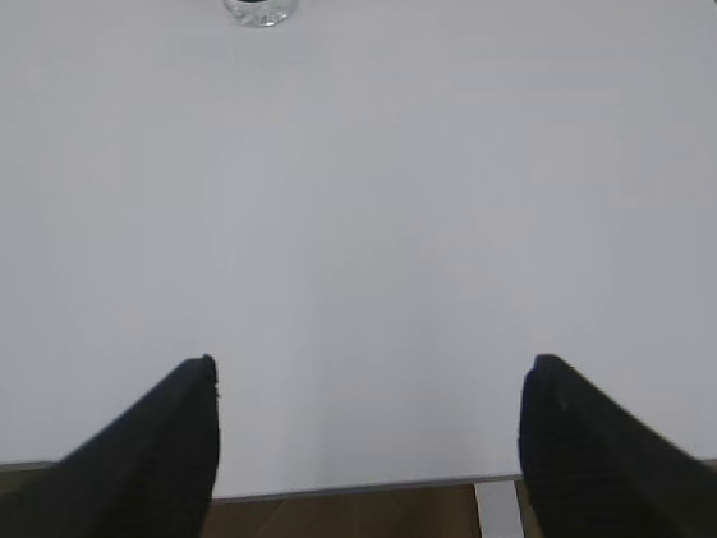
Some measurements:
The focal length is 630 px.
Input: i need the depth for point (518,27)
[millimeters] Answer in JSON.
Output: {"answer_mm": 470}
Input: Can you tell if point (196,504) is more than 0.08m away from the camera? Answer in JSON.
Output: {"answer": true}
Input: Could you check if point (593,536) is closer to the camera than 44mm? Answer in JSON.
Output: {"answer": false}
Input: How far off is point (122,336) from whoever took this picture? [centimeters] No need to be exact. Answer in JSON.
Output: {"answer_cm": 36}
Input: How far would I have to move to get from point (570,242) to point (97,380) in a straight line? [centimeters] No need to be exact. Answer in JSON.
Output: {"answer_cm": 28}
